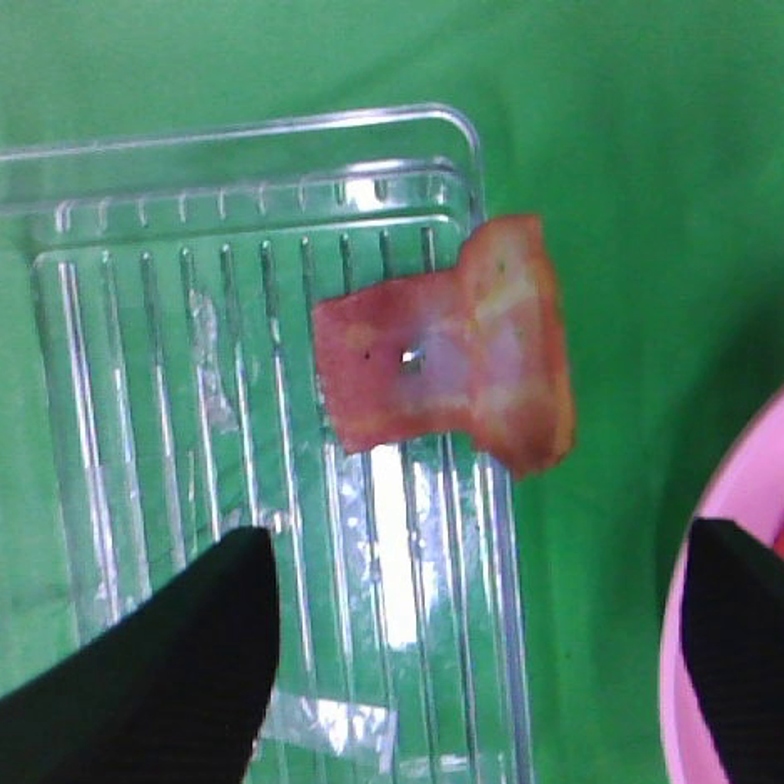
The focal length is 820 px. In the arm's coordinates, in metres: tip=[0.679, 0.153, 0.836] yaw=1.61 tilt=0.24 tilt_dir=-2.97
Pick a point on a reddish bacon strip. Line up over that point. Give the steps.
Reddish bacon strip: at (448, 343)
Going straight down, the gripper lands at: (481, 434)
Gap right in the image ~ -0.009 m
Gap up in the image ~ 0.024 m
Image right, in the arm's axes = (cos(yaw), sin(yaw)) = (cos(1.61), sin(1.61)) = (-0.039, 0.999)
Image up, in the arm's axes = (-sin(yaw), cos(yaw)) = (-0.999, -0.039)
Move = gap right * image right + gap up * image up = -0.009 * (-0.039, 0.999) + 0.024 * (-0.999, -0.039) = (-0.024, -0.010) m
New position = tip + move = (0.679, 0.153) + (-0.024, -0.010) = (0.655, 0.143) m
Length of the move = sqrt((-0.024)**2 + (-0.010)**2) = 0.026 m
Lined up to begin with (within 0.02 m)? 0.026 >= 0.02, so no
